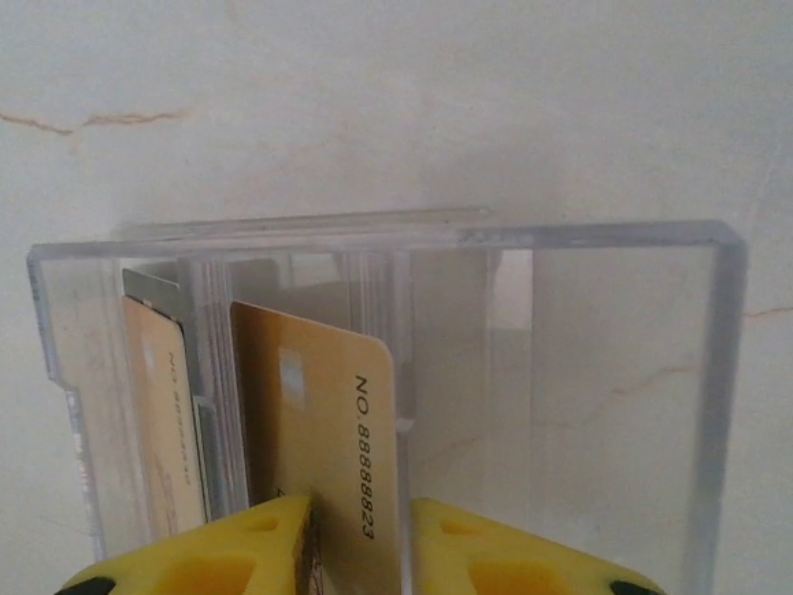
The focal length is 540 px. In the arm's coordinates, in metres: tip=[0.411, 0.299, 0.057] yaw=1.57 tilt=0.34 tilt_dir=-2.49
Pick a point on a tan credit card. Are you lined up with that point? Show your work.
Tan credit card: at (317, 383)
Going straight down, the gripper lands at: (359, 521)
Offset right in the picture: about -0.006 m
Offset up in the picture: about 0.026 m
Picture right, in the arm's axes = (cos(yaw), sin(yaw)) = (cos(1.57), sin(1.57)) = (0.001, 1.000)
Picture up, in the arm's axes = (-sin(yaw), cos(yaw)) = (-1.000, 0.001)
Move = offset right * picture right + offset up * picture up = -0.006 * (0.001, 1.000) + 0.026 * (-1.000, 0.001) = (-0.026, -0.006) m
New position = tip + move = (0.411, 0.299) + (-0.026, -0.006) = (0.385, 0.293) m
Distance to move = sqrt((-0.026)^2 + (-0.006)^2) = 0.027 m
Lined up (within 0.02 m)? 0.027 >= 0.02, so no
